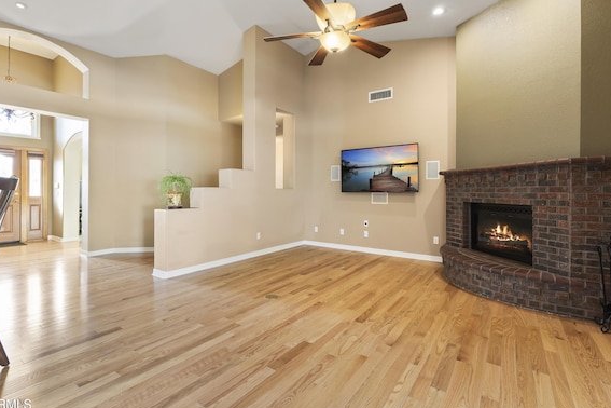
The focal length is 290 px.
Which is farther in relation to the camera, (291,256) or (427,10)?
(291,256)

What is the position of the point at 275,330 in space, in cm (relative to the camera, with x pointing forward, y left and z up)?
(248, 26, -108)

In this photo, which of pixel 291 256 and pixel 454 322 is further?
pixel 291 256

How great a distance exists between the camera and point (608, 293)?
269 cm

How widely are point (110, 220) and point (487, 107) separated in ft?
21.7

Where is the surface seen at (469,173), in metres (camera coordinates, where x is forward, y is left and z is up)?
(4.03, -2.28, 0.43)

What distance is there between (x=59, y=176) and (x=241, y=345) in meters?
7.41

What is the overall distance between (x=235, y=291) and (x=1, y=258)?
15.8 ft

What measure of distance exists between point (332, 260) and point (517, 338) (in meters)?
2.87

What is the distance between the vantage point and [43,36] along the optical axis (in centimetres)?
451

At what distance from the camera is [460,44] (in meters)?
4.39

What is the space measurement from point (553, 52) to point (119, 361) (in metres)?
5.01

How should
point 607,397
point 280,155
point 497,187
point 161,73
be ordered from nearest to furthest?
point 607,397
point 497,187
point 161,73
point 280,155

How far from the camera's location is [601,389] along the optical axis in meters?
1.80

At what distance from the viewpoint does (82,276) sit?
13.1 feet

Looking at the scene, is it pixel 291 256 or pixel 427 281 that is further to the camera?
pixel 291 256

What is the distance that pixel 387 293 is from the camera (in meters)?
3.45

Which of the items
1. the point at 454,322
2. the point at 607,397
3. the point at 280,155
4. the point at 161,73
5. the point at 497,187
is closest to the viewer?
the point at 607,397

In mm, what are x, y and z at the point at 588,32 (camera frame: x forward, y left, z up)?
(2865, -2826, 1709)

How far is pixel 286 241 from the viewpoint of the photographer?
5935 mm

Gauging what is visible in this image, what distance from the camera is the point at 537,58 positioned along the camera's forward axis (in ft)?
10.9

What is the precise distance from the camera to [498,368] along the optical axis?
78.4 inches

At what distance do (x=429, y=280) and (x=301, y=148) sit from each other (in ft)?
11.8
